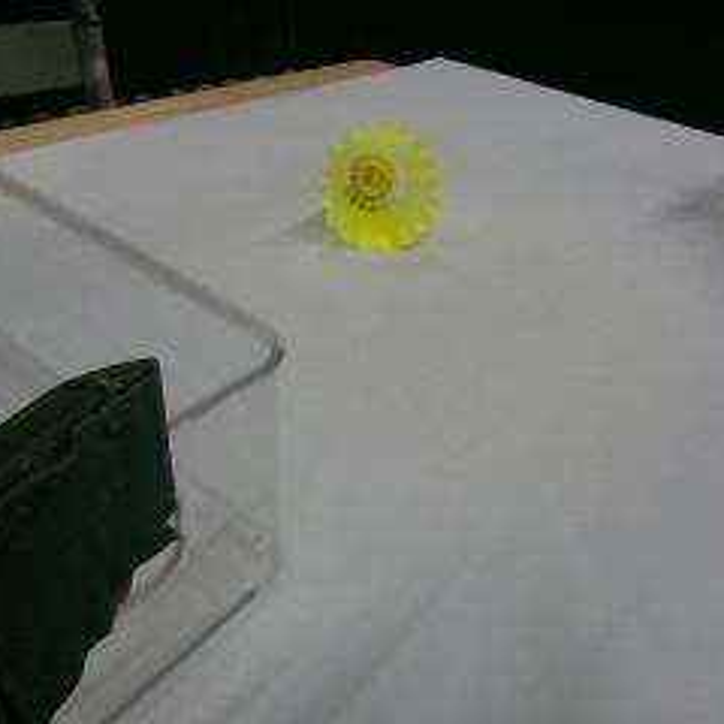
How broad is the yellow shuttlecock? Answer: 2.5 in
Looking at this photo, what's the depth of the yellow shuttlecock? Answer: 13.4 in
